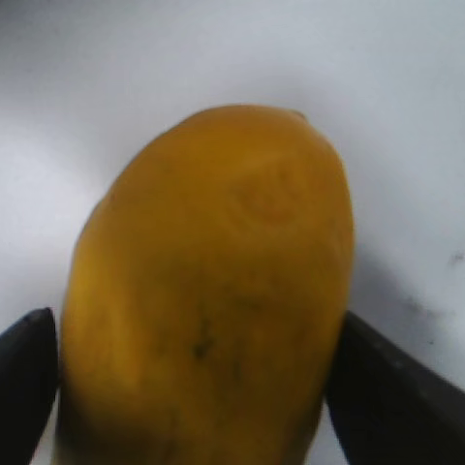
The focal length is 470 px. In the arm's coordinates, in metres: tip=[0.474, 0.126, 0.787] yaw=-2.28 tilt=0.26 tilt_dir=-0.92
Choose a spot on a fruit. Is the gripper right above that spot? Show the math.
Fruit: pixel (194, 334)
Where the gripper would land: (190, 347)
Error right in the image ≈ -0.002 m
Error up in the image ≈ 0.017 m
Image right, in the arm's axes = (cos(yaw), sin(yaw)) = (cos(-2.28), sin(-2.28)) = (-0.651, -0.759)
Image up, in the arm's axes = (-sin(yaw), cos(yaw)) = (0.759, -0.651)
Move = error right · image right + error up · image up = -0.002 · (-0.651, -0.759) + 0.017 · (0.759, -0.651) = (0.014, -0.010) m
New position = tip + move = (0.474, 0.126) + (0.014, -0.010) = (0.488, 0.116) m
Distance to move = √(0.014² + (-0.010)²) = 0.017 m
Lined up (within 0.02 m)? 0.017 < 0.02, so yes
